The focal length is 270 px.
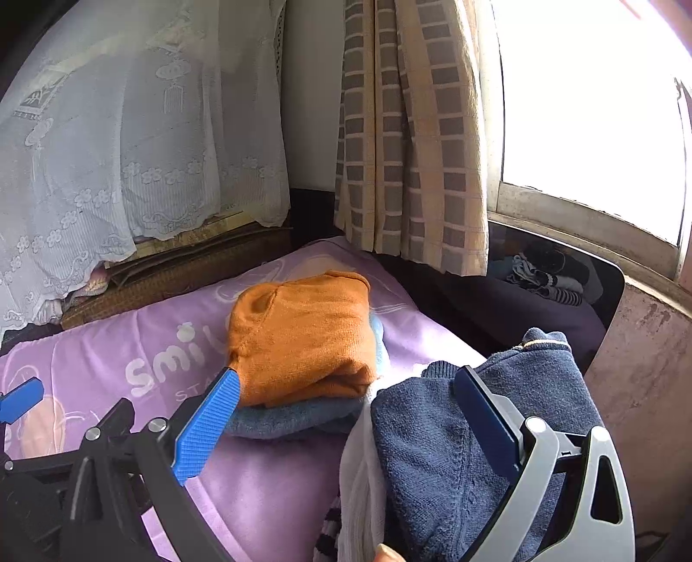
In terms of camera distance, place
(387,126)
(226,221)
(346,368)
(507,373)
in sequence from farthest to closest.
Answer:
(226,221) > (387,126) > (346,368) > (507,373)

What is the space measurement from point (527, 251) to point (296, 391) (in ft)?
2.20

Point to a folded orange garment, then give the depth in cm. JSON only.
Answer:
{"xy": [302, 333], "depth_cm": 25.6}

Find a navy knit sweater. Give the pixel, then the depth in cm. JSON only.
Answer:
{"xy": [467, 440], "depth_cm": 13.4}

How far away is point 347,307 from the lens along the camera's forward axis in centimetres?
28.3

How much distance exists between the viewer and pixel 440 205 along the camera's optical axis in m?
0.38

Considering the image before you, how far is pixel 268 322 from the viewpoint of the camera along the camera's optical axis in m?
0.27

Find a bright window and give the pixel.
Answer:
(583,108)

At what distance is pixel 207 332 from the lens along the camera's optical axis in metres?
0.38

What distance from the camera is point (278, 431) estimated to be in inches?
8.88

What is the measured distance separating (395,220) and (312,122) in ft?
1.40

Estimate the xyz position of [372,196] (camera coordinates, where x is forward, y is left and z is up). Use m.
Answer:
(0.440, -0.045, 0.171)

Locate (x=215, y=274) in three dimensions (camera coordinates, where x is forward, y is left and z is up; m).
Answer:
(0.638, 0.339, 0.053)

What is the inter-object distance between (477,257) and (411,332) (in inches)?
6.03

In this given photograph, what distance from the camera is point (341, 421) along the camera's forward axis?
24.2cm

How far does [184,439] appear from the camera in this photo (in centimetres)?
6.3

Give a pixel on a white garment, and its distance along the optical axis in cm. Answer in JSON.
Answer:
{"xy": [358, 488], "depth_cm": 14.9}

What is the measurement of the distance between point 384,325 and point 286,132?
660 millimetres

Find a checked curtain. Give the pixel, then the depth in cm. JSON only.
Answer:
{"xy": [411, 129], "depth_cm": 35.9}

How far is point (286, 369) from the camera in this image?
0.22 m

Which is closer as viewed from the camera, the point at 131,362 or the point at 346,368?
the point at 346,368
